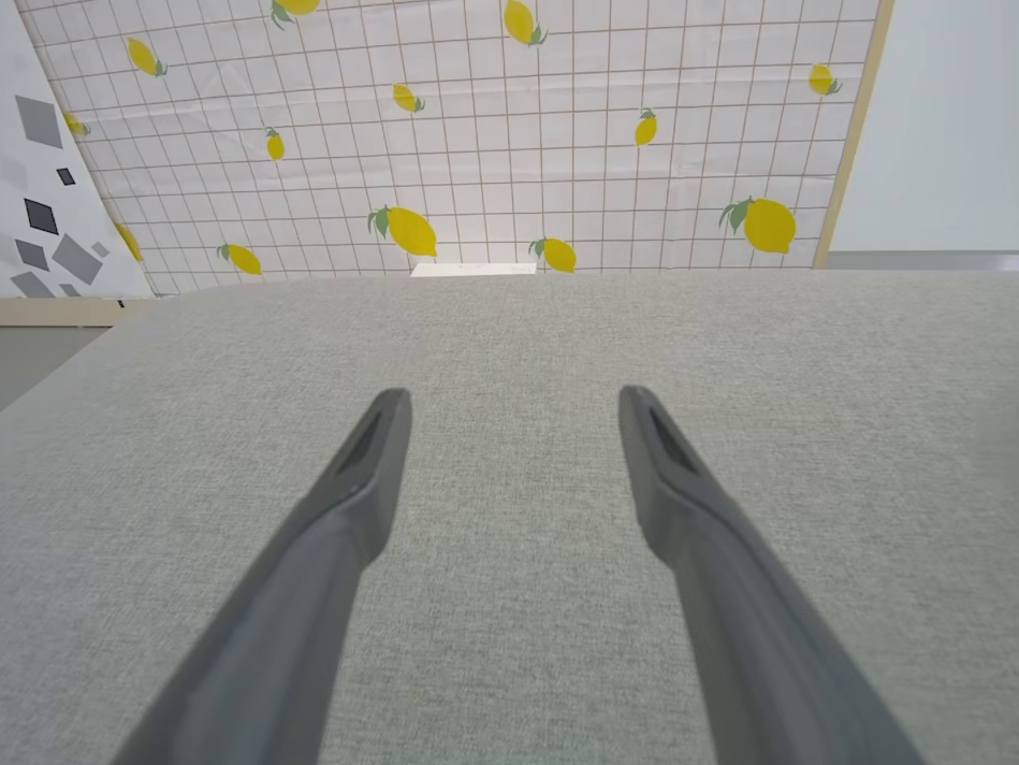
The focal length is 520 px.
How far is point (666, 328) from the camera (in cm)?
31.0
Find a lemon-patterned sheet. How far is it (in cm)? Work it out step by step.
Position in the image: (329, 138)
Edges: (81, 147), (843, 147)
Span in the image = 843 - 81 = 762 px
True span ~ 127.0 cm
Distance from the camera = focal length * true span / span in the image = 520 * 127.0 / 762 = 86.7 cm
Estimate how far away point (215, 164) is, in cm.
90.2
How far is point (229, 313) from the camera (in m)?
0.392
